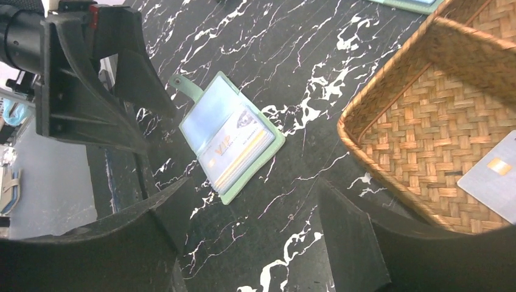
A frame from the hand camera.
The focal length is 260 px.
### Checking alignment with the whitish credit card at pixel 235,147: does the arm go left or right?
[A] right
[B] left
[B] left

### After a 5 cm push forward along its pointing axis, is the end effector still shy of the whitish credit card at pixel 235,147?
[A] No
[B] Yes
[B] Yes

